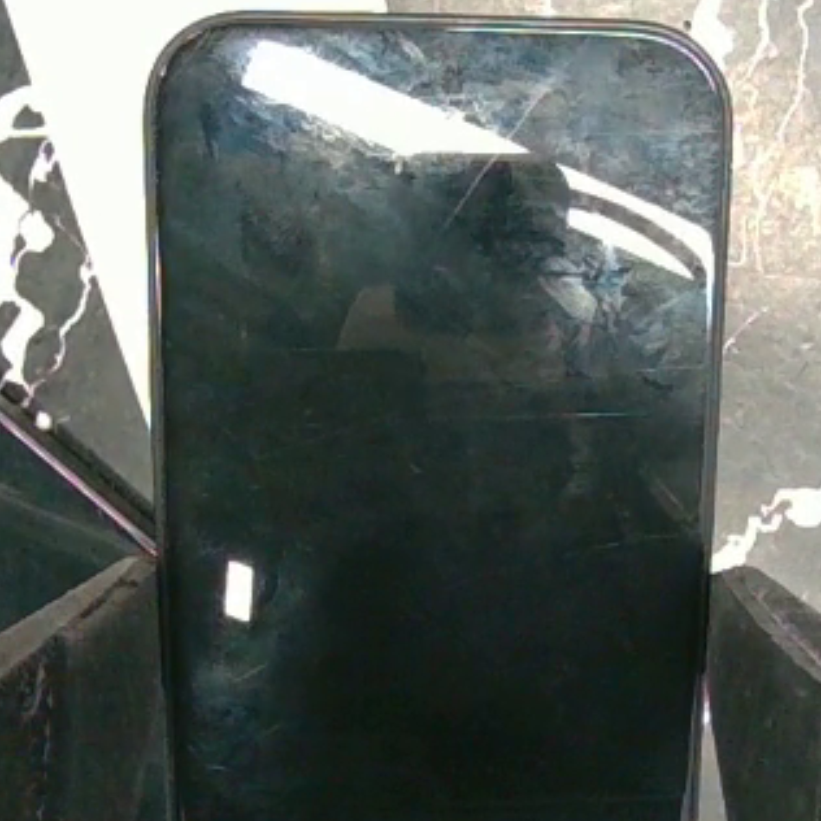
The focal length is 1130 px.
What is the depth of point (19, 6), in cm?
24.3
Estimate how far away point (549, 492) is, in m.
0.140
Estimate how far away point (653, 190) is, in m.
0.136
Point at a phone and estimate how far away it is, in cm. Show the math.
Location: (442, 183)
Endpoints: (159, 541), (707, 541)
Apparent span = 707 - 159 = 548 px
Real span ≈ 6.9 cm
Distance = focal length * real span / apparent span = 1130 * 6.9 / 548 = 14.2 cm
